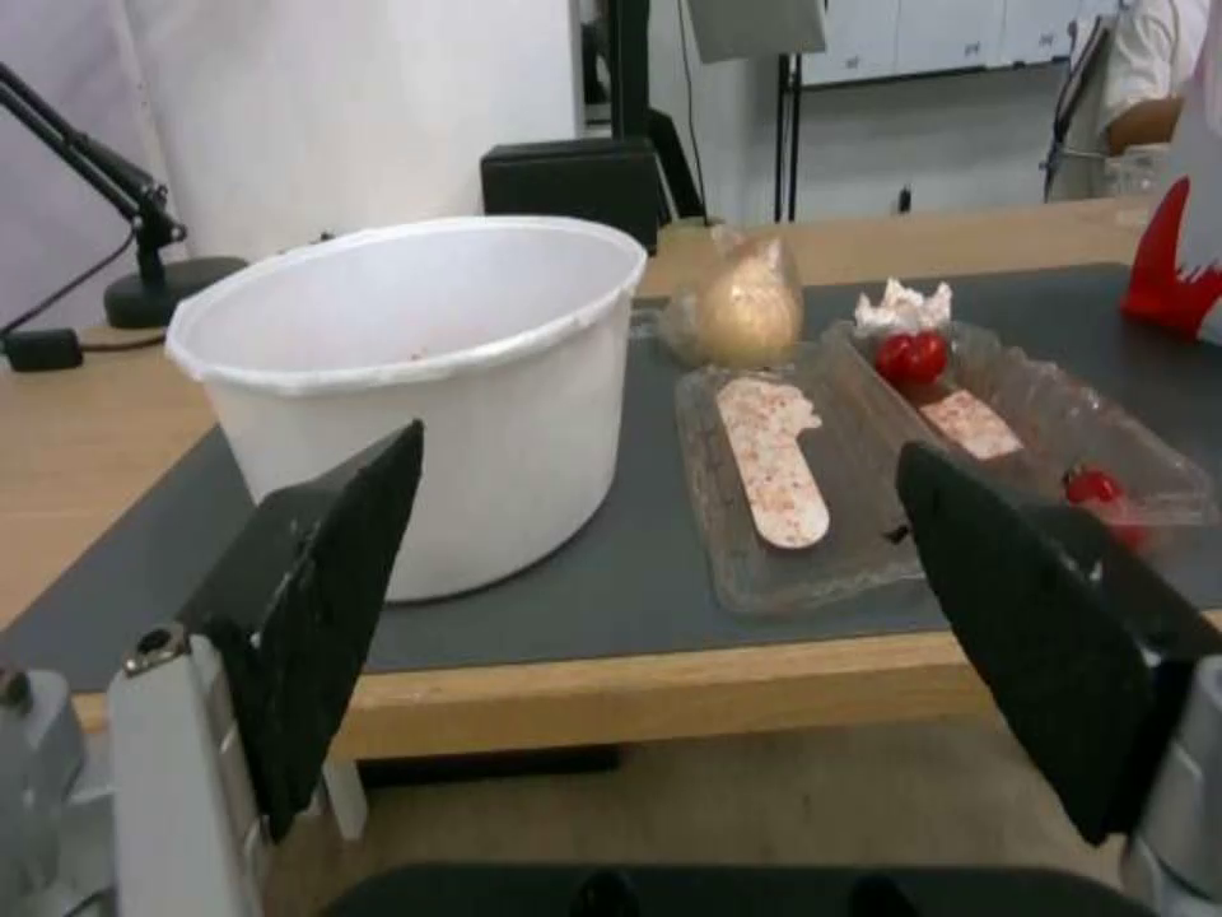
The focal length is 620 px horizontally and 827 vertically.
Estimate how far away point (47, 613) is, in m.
0.283
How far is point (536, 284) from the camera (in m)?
0.416
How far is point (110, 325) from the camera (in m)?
0.651
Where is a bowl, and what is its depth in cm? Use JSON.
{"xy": [420, 381], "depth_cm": 23.3}
